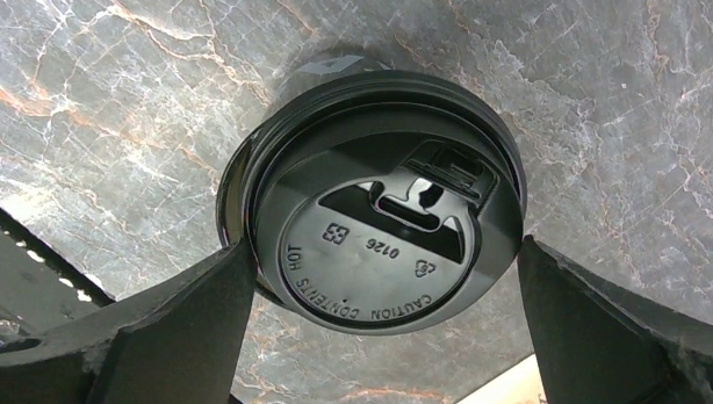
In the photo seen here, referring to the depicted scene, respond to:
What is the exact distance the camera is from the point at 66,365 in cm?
6.6

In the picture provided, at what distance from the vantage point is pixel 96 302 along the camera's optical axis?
0.956ft

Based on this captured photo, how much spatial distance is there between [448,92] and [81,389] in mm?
113

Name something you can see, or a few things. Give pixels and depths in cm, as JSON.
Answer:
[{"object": "round black plastic lid", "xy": [373, 215], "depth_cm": 14.2}]

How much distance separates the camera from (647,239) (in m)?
0.313

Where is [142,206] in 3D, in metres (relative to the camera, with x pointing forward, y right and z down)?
(0.261, -0.107, 0.002)

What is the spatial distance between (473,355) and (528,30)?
227 mm

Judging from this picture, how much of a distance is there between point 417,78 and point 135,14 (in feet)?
0.441

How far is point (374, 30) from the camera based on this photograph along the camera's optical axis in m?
0.224

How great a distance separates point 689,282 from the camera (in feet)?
1.118

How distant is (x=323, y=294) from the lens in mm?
155

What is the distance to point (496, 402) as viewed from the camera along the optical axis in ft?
1.188

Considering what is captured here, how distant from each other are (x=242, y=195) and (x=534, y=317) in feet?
0.286

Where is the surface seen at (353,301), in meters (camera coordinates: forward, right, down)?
(0.157, -0.001, 0.031)

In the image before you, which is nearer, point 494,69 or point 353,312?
point 353,312

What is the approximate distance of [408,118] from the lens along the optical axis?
5.26 inches

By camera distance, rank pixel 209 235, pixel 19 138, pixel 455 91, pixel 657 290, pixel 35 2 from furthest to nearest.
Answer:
pixel 657 290, pixel 209 235, pixel 19 138, pixel 35 2, pixel 455 91

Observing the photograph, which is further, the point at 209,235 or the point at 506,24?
the point at 209,235
